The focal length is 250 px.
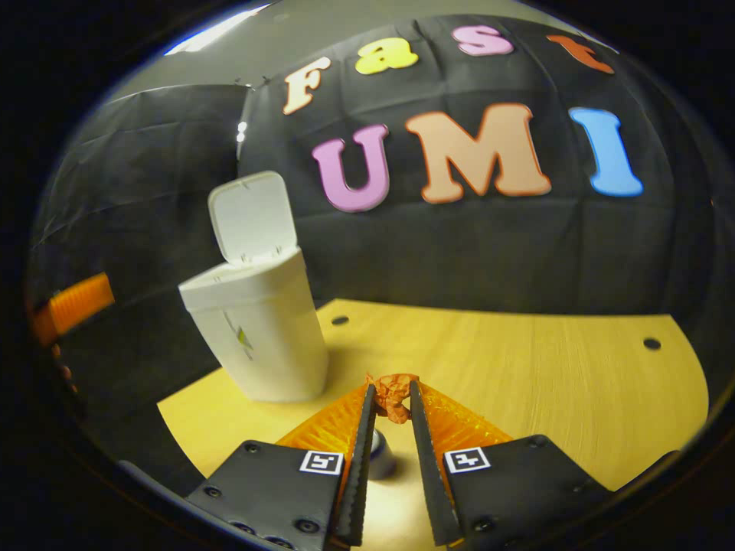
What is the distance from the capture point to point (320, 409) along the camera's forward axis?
0.403m

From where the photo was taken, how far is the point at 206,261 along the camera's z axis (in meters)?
0.879

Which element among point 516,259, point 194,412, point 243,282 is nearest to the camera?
point 243,282

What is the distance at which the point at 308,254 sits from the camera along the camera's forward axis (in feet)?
3.346

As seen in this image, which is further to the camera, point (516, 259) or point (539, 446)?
point (516, 259)

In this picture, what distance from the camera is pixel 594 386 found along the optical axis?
0.887 feet

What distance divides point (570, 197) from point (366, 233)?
65.0 cm

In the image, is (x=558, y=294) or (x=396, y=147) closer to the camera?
(x=558, y=294)

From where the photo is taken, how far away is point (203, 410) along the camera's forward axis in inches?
15.89

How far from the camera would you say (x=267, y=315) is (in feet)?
1.158

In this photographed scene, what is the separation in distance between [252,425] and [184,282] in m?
0.834

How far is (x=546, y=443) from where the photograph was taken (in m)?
0.052

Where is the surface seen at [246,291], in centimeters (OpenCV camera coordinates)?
(-17.3, 2.1, 33.3)

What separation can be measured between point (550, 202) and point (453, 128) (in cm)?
35.5

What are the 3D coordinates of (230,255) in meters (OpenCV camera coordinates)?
(-0.329, -0.063, 0.540)

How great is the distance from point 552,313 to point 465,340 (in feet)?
1.072

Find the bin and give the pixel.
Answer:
[256, 329]

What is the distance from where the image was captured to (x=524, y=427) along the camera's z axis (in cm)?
25.8
